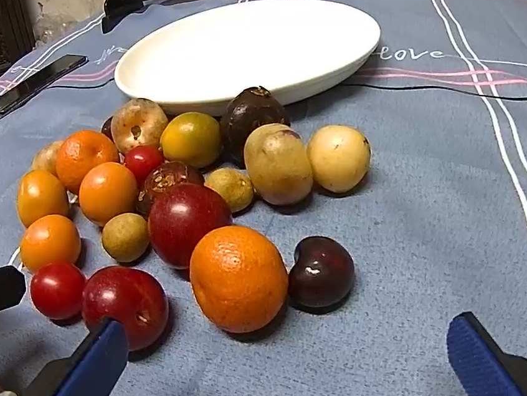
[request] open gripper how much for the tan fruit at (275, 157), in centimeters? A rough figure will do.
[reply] 3 centimeters
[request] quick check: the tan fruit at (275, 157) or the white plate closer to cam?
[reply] the tan fruit
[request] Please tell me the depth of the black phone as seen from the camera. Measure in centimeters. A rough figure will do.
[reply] 41 centimeters
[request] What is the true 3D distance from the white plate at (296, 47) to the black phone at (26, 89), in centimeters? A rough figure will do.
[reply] 37 centimeters
